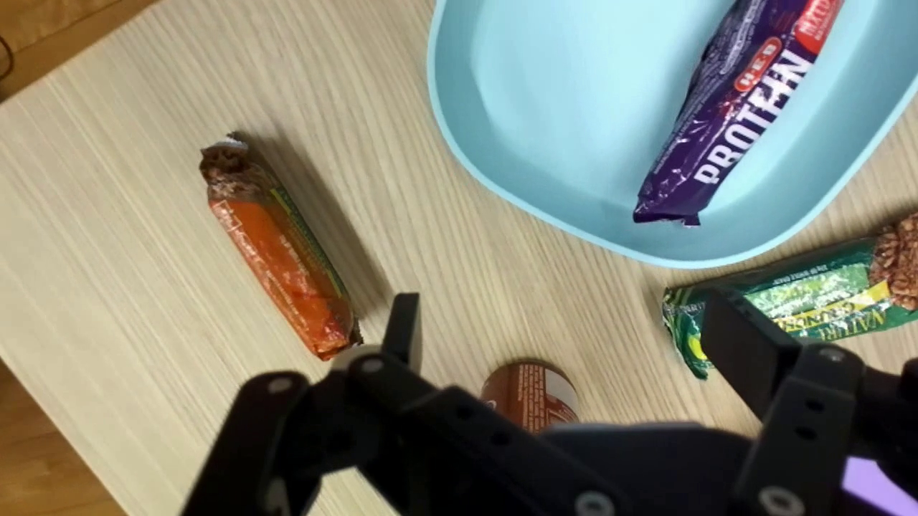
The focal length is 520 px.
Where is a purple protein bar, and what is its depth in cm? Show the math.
Position in the image: (738, 122)
Opposite edges: (690, 84), (768, 127)
Size in the image = √((768 - 690)² + (127 - 84)²) = 89 px
Actual size ≈ 3.6 cm
Depth = focal length × actual size / size in the image = 520 × 3.6 / 89 = 21.0 cm
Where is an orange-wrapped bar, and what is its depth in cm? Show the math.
Position in the image: (280, 266)
Opposite edges: (249, 266), (308, 227)
Size in the image = √((308 - 249)² + (266 - 227)²) = 71 px
Actual size ≈ 3.6 cm
Depth = focal length × actual size / size in the image = 520 × 3.6 / 71 = 26.4 cm
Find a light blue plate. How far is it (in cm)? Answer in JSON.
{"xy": [559, 107], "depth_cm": 24.9}
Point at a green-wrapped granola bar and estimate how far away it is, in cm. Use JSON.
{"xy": [810, 300], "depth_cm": 24.4}
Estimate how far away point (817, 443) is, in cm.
7.9
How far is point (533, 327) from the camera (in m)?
0.293
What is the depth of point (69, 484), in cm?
142.7
